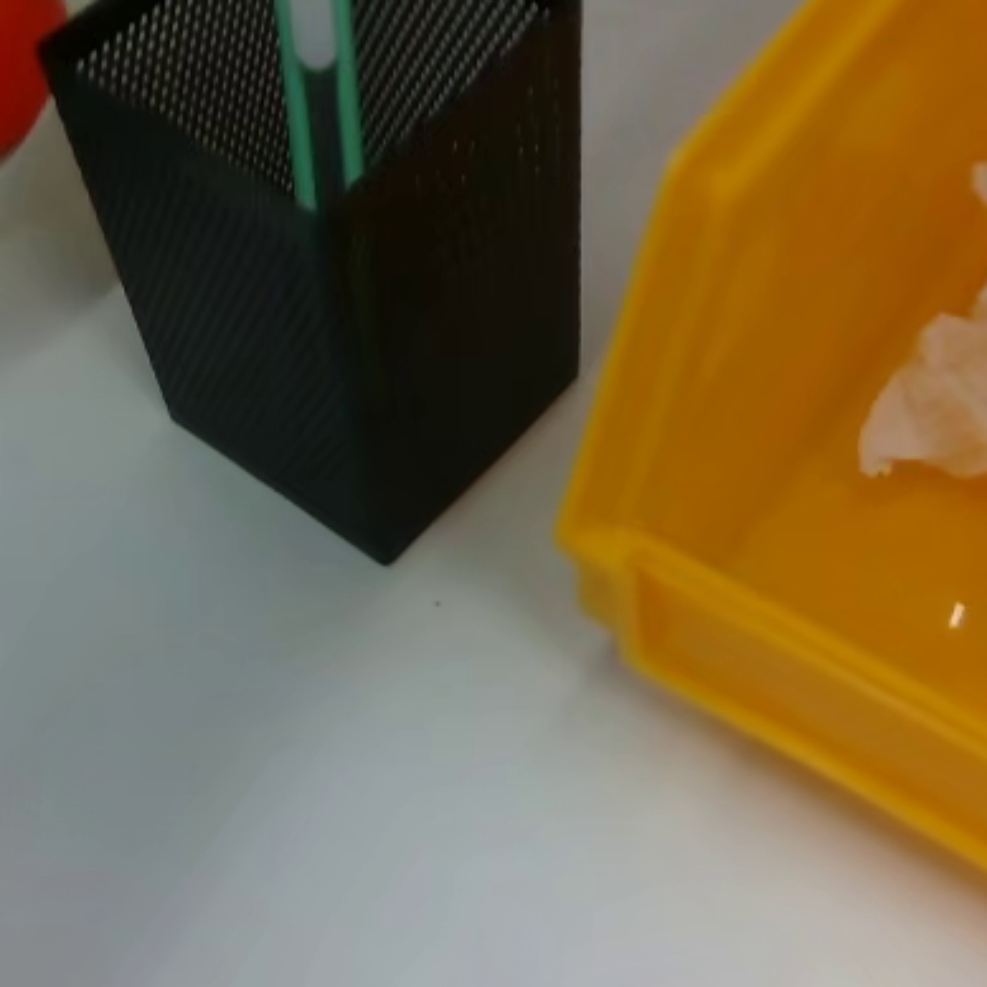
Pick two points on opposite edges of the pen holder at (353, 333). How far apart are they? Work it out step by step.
Physical size ≈ 9.8 cm
Edge pixels: (112, 257), (579, 257)
Size in the image = 579 - 112 = 467 px
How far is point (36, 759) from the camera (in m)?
0.324
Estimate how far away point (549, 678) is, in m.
0.325
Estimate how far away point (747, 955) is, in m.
0.291
